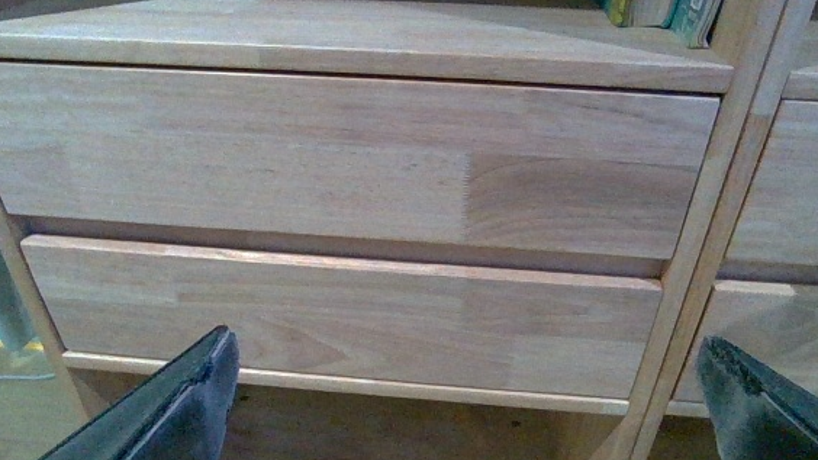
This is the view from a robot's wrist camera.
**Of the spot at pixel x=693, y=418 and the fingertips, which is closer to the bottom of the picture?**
the spot at pixel x=693, y=418

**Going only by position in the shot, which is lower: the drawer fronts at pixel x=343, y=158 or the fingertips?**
the fingertips

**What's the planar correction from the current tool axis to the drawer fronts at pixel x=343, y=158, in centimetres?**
left: 6.1 cm / down: 9.9 cm

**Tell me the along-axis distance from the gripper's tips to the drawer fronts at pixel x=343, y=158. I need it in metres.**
0.322 m

